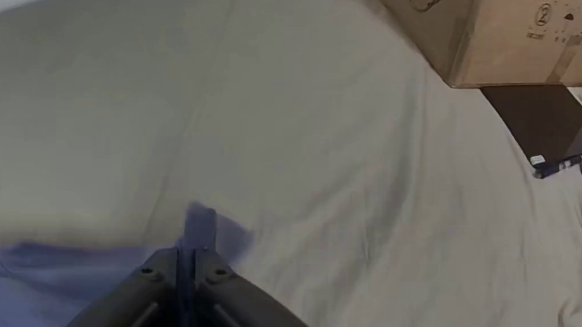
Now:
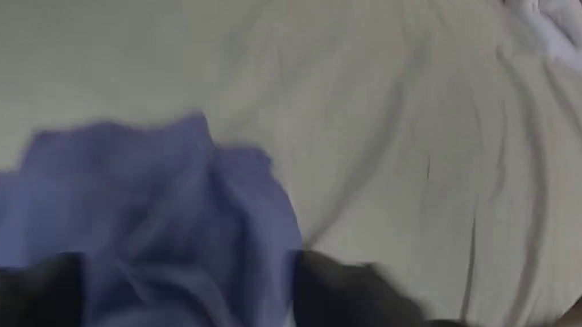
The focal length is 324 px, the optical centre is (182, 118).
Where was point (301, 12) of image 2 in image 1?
[397, 280]
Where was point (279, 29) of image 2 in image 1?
[370, 306]
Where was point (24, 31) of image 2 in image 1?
[82, 205]
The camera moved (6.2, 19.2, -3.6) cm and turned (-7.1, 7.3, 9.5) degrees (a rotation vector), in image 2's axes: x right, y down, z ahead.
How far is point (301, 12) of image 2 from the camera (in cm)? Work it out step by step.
Match in image 1: (397, 280)
Lens distortion: too large to triangulate
Estimated depth: about 30.4 cm
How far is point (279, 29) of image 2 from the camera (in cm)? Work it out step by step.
Match in image 1: (370, 306)
Lens distortion: too large to triangulate
Estimated depth: about 29.4 cm
